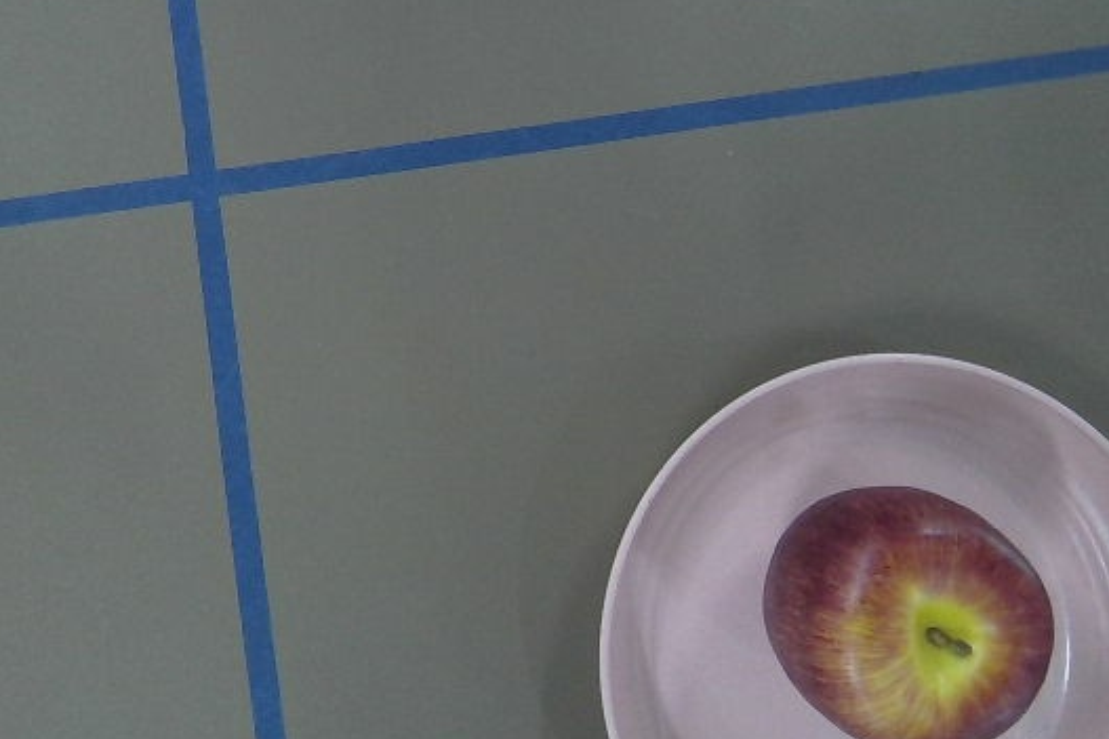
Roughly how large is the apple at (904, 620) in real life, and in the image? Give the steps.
Actual size ≈ 7.5 cm
Edge pixels: (816, 709), (995, 530)
Size in the image = √((995 - 816)² + (709 - 530)²) = 253 px
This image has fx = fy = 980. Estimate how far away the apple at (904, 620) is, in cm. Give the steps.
Depth = focal length · actual size / size in the image = 980 · 7.5 / 253 = 29.1 cm
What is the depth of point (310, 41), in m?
0.372
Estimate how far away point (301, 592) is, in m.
0.352
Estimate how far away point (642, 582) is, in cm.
34.1
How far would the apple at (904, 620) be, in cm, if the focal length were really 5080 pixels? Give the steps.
Depth = focal length · actual size / size in the image = 5080 · 7.5 / 253 = 150.6 cm
